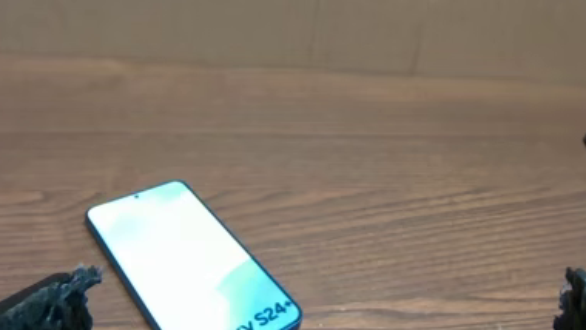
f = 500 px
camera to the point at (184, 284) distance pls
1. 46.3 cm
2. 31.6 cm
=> 2.
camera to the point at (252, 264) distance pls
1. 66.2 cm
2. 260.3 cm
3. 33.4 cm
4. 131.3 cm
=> 3.
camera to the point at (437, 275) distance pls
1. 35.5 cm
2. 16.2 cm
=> 1.
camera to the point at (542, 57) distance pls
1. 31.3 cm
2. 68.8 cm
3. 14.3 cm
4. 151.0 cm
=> 2.
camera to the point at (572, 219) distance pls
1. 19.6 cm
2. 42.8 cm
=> 2.
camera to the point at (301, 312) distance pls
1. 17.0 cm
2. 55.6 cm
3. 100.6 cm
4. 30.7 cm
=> 4.
